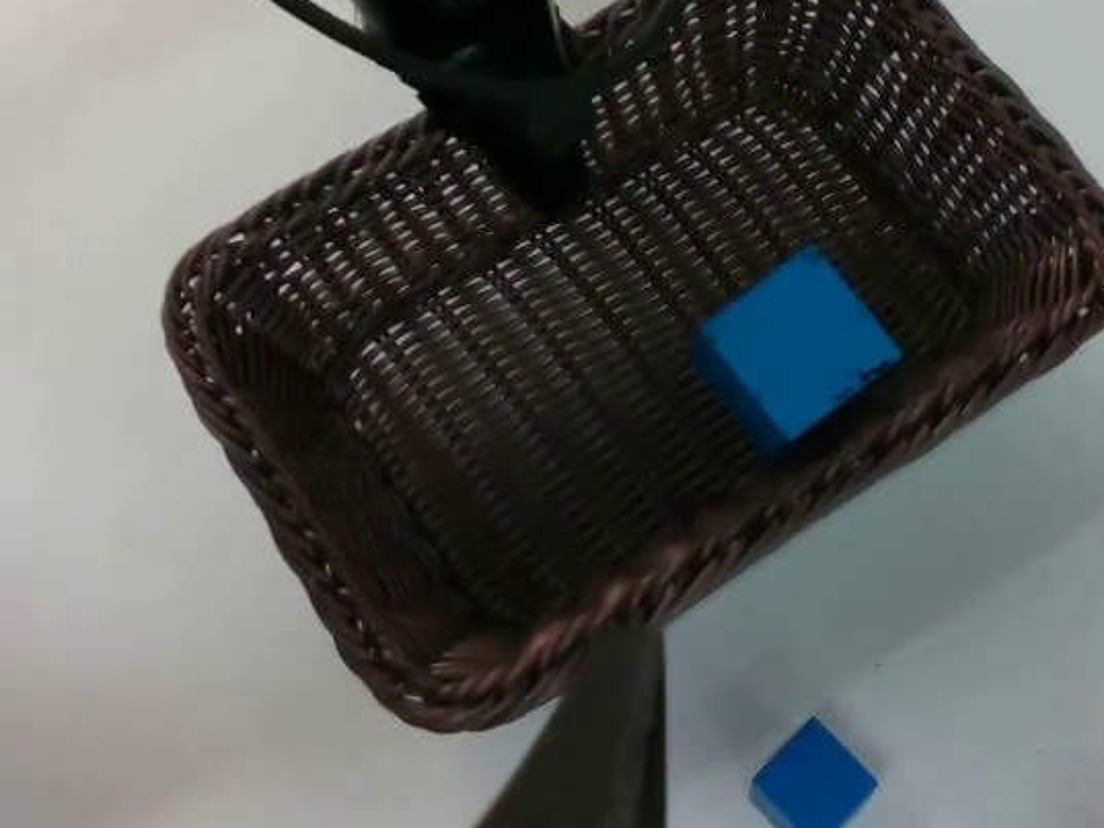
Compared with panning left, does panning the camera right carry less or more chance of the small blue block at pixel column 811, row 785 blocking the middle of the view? more
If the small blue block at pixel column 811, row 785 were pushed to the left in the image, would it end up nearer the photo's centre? yes
